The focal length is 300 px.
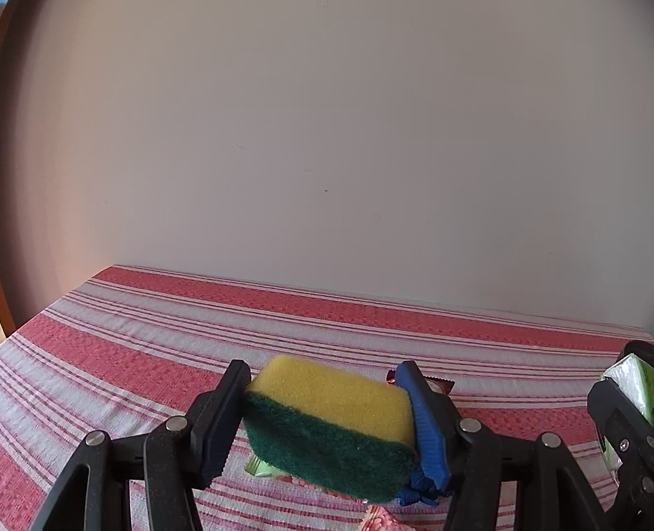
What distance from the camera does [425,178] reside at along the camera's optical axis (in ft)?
1.10

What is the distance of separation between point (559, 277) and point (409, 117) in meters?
0.33

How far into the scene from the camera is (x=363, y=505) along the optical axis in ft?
0.43

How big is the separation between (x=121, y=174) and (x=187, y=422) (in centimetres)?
43.8

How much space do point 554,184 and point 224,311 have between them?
474 millimetres

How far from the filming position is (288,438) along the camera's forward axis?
0.271 ft

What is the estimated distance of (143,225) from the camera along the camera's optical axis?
38.4cm

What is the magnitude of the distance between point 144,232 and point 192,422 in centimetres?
41.3

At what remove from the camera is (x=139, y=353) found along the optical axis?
23.2 centimetres

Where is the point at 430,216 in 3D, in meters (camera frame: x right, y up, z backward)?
(0.130, 0.063, -0.353)

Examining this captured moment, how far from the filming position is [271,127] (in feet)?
1.07

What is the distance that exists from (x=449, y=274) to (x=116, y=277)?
1.603 feet

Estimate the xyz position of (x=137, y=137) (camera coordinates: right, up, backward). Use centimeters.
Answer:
(-26.8, 19.1, -33.5)

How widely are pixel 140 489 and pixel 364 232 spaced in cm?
34.8

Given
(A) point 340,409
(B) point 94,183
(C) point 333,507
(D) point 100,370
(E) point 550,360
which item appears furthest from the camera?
(B) point 94,183

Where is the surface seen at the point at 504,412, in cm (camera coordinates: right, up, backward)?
(16.0, -12.7, -20.6)

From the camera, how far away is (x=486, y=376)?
25.5cm

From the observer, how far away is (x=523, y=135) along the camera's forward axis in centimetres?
30.0

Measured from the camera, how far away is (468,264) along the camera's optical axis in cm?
37.1

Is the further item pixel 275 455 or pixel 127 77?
pixel 127 77

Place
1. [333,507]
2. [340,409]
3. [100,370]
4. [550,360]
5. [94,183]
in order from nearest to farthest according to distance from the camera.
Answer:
[340,409]
[333,507]
[100,370]
[550,360]
[94,183]

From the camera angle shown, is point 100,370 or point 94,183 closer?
point 100,370

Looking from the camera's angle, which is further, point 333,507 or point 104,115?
point 104,115
